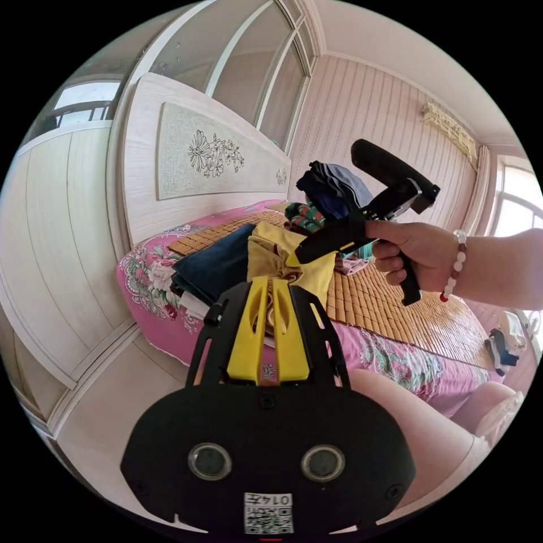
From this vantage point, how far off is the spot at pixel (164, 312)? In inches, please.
13.2 inches

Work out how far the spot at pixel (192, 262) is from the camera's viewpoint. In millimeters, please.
280 millimeters

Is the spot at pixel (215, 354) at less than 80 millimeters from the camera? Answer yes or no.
Yes

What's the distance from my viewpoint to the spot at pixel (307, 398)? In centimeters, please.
4.7 centimeters

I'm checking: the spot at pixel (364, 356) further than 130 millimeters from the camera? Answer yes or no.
Yes

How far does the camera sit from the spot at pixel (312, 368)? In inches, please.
2.5 inches

